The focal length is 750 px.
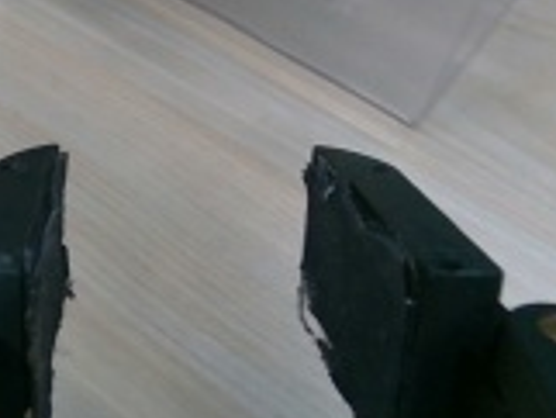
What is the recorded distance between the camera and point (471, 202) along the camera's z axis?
0.19 meters

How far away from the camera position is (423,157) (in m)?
0.20

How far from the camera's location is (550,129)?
0.20 metres

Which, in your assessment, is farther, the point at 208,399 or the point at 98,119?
the point at 98,119

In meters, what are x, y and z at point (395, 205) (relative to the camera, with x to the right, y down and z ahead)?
(0.013, -0.001, 0.089)

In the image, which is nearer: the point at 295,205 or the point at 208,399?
the point at 208,399

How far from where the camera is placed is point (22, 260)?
71 millimetres

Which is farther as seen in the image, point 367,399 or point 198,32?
point 198,32

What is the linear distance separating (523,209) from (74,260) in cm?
10.6

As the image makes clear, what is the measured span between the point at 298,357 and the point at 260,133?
2.27 inches

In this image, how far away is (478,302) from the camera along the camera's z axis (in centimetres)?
7.8

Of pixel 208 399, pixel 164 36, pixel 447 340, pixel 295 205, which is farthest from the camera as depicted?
pixel 164 36

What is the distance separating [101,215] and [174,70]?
0.05m

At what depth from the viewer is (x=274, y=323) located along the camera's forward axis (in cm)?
16.9

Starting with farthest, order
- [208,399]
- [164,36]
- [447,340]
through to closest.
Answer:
[164,36]
[208,399]
[447,340]

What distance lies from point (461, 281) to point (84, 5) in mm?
161

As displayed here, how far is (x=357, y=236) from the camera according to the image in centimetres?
9.0

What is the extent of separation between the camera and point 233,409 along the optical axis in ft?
0.52

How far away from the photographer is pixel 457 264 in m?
0.08

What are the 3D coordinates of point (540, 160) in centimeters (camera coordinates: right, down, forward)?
(6.2, -1.2, 20.0)

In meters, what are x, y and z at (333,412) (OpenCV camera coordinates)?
(0.010, 0.041, 0.161)

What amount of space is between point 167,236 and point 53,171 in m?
0.09

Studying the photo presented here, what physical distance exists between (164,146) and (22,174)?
99mm
